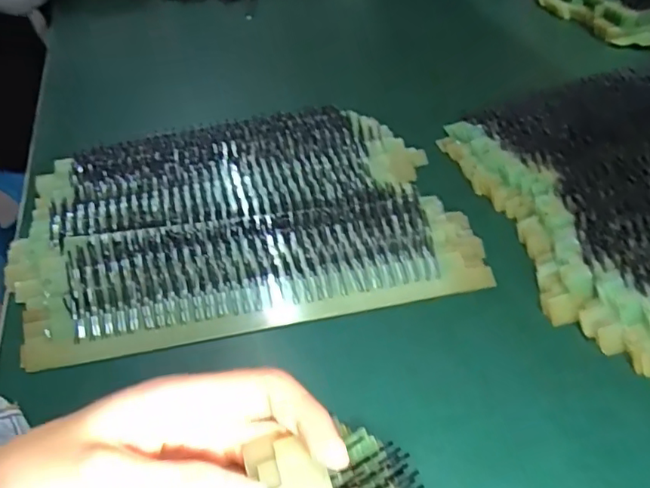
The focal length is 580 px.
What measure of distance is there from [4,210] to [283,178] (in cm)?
106.4

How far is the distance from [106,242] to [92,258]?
0.016 meters

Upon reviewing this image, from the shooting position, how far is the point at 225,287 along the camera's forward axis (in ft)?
1.308

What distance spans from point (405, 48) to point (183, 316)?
1144 mm

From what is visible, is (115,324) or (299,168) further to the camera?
(299,168)

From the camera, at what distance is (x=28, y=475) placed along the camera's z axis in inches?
7.33

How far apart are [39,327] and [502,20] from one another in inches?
52.11

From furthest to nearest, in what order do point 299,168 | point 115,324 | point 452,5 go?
point 452,5
point 299,168
point 115,324

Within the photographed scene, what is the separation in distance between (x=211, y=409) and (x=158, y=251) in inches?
9.14

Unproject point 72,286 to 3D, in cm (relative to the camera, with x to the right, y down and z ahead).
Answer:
(-17.4, 2.9, 39.7)

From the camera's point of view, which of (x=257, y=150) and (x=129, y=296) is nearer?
(x=129, y=296)

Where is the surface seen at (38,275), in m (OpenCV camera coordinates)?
(-0.208, 0.023, 0.415)

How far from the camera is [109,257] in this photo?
411 mm

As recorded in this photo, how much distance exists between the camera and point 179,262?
412 millimetres

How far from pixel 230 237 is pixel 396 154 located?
16.8 centimetres

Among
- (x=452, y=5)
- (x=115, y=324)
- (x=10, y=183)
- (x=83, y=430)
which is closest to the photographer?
(x=83, y=430)

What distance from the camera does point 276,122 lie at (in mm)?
549

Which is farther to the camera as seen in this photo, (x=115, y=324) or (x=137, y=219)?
(x=137, y=219)

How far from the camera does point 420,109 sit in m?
1.590

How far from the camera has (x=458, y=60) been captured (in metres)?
1.446

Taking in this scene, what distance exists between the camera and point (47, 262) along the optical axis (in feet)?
1.374

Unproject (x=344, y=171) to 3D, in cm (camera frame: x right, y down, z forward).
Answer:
(1.7, -6.2, 49.4)

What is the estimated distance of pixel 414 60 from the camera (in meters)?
1.426
